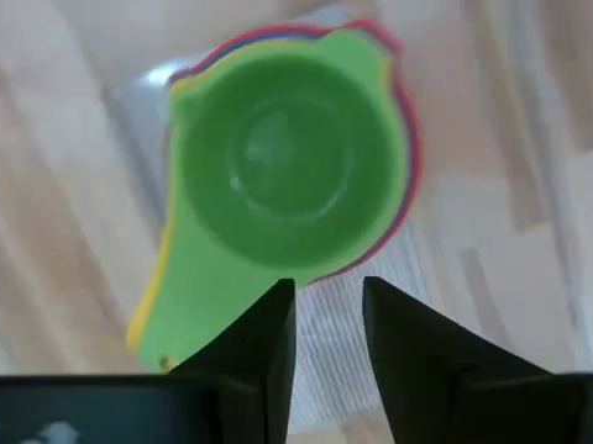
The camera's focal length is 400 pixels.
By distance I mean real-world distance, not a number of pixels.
Give me the direct distance from the spot at x=555, y=213 to the spot at x=43, y=268.
Answer: It comes to 25.4 centimetres.
Depth to the spot at x=243, y=364, please.
Answer: That's 6.1 centimetres.
Find the distance between the spot at x=43, y=268 and the camera.
Answer: Its depth is about 20.6 centimetres.
The spot at x=347, y=326 is how far from the camera?
Answer: 20.2 centimetres.
Depth reading at the spot at x=180, y=200?
Answer: Estimated at 11.7 centimetres.
